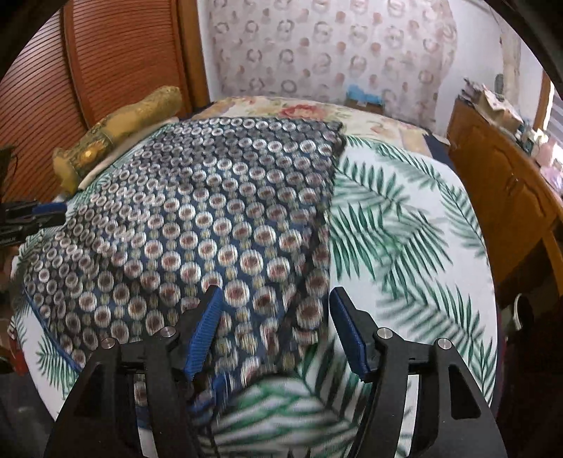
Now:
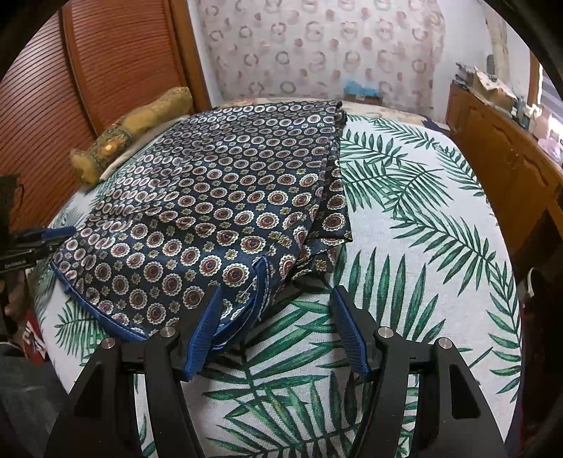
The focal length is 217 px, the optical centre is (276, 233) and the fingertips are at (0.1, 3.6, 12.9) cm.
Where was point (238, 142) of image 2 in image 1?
[218, 168]
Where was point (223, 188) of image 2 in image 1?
[194, 235]
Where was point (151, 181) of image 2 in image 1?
[122, 209]
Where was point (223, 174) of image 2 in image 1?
[196, 214]
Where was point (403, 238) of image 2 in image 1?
[387, 318]
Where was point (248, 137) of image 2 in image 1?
[230, 163]
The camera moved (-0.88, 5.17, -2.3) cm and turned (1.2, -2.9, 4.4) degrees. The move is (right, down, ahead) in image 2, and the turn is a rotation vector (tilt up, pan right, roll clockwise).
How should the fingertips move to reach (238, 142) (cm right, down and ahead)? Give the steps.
Match in image 1: (218, 168)
Lens distortion: too large to triangulate
Depth: about 24.0 cm
Right of the camera: about -4.5 cm
Down from the camera: about -10.8 cm
From the fingertips = (right, down, depth) - fingertips = (-4.5, -10.8, 24.0) - (0.1, 3.6, 12.9) = (-4.6, -14.4, 11.1) cm
Would the fingertips close on that exact spot? no
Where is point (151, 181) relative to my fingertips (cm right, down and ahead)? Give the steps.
Match in image 1: (122, 209)
Lens distortion: too large to triangulate
Depth: about 22.1 cm
Right of the camera: about -14.8 cm
Down from the camera: about -6.1 cm
From the fingertips = (right, down, depth) - fingertips = (-14.8, -6.1, 22.1) - (0.1, 3.6, 12.9) = (-14.9, -9.7, 9.2) cm
Would the fingertips close on that exact spot? no
